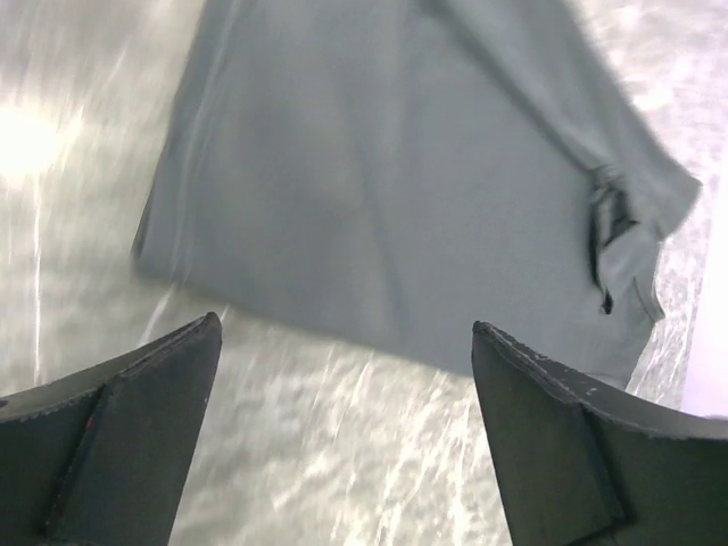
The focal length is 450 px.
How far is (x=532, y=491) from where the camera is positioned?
0.300ft

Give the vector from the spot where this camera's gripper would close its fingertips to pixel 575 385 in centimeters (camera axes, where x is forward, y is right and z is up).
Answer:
(-5.9, 4.9, -0.5)

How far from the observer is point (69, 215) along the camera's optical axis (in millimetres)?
184

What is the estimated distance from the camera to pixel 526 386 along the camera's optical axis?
0.096m

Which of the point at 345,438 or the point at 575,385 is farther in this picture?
the point at 345,438

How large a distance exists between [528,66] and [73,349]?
14.12 inches

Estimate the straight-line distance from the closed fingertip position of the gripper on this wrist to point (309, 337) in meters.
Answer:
0.116

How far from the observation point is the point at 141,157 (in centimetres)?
19.7

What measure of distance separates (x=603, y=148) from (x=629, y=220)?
7.4 cm

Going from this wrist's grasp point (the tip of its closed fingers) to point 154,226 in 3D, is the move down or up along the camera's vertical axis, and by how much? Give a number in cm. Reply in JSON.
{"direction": "up", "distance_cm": 4.0}

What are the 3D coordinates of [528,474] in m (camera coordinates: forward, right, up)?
(0.094, 0.035, -0.042)

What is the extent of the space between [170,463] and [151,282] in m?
0.117

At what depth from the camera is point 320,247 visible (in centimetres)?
25.8

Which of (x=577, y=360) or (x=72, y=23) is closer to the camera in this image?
(x=72, y=23)

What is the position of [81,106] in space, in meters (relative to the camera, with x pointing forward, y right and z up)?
(0.182, -0.116, 0.070)

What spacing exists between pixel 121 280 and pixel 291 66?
5.42 inches

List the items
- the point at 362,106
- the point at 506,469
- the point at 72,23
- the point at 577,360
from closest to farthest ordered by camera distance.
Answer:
the point at 506,469
the point at 72,23
the point at 362,106
the point at 577,360

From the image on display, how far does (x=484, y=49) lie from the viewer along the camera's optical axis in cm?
31.4

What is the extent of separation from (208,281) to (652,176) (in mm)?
518

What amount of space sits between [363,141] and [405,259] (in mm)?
82

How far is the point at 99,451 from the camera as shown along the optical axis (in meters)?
0.080

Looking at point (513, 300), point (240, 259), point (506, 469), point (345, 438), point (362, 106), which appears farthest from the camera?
point (513, 300)

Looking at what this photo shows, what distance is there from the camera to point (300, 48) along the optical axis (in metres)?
0.236

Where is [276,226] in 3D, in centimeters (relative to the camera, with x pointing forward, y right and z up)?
(24.0, -4.6, 2.6)

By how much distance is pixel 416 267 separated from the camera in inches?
12.06

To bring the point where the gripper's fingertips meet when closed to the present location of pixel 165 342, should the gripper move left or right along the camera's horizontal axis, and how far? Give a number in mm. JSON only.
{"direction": "left", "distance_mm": 46}
